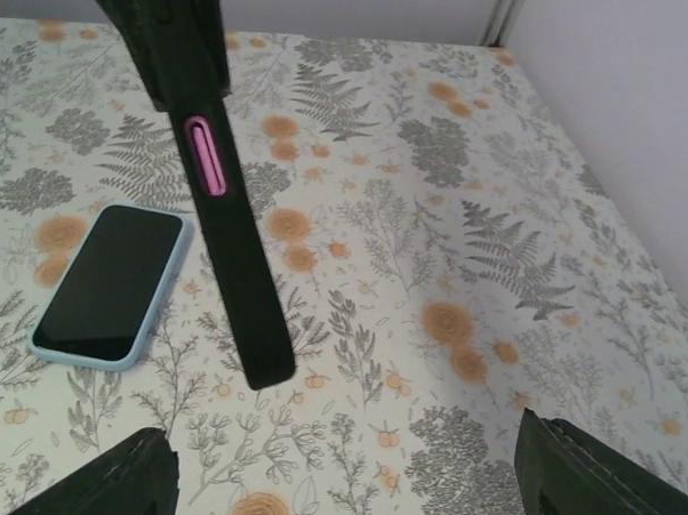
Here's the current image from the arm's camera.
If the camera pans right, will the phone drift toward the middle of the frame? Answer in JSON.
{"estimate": "no"}
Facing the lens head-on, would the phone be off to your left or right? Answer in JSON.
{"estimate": "right"}
